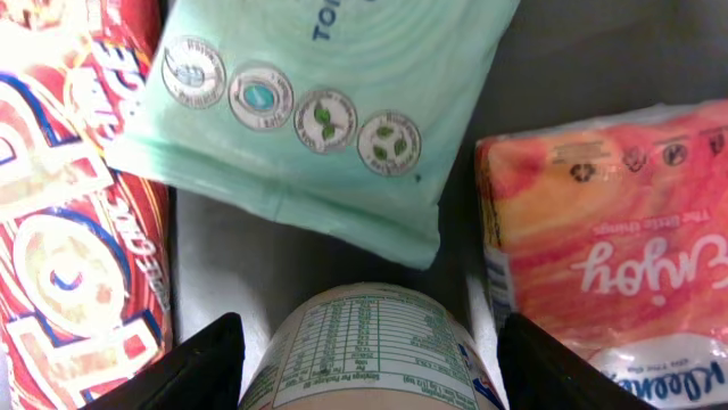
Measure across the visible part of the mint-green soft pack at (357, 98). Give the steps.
True size: about 7.0 cm
Opposite edges: (163, 35), (463, 133)
Size in the image = sqrt((463 - 163)^2 + (133 - 35)^2) = 316 px
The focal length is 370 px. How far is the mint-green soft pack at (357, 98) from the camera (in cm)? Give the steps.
Distance = focal length * true size / size in the image = 370 * 7.0 / 316 = 8.2 cm
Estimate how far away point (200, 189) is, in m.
0.092
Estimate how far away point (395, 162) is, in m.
0.086
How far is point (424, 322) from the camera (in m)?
0.087
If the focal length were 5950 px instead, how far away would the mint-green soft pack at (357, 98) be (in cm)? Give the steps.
Distance = focal length * true size / size in the image = 5950 * 7.0 / 316 = 131.8 cm
